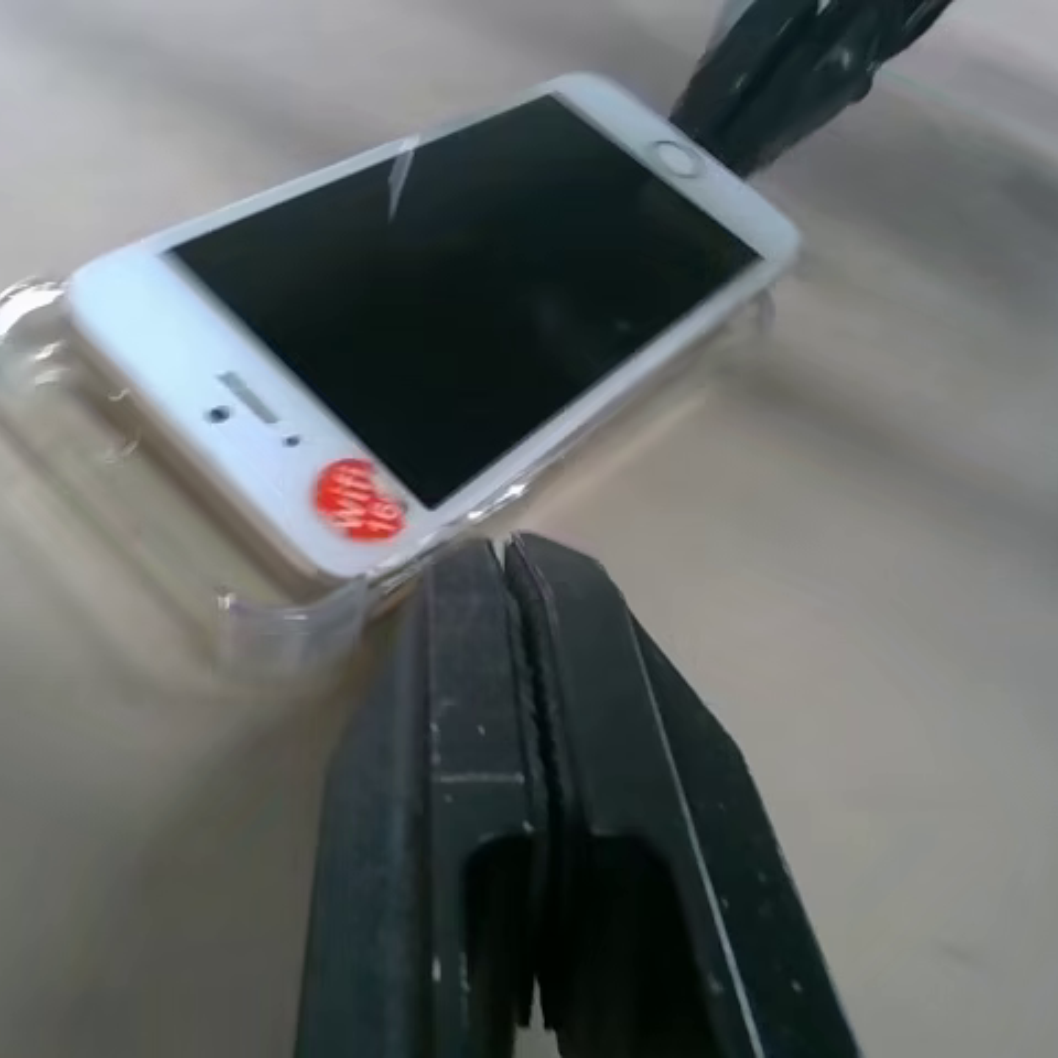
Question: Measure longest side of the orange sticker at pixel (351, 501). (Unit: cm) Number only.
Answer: 1.3

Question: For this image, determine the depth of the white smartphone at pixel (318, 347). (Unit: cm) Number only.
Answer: 12.1

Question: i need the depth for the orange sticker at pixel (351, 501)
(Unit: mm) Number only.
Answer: 109

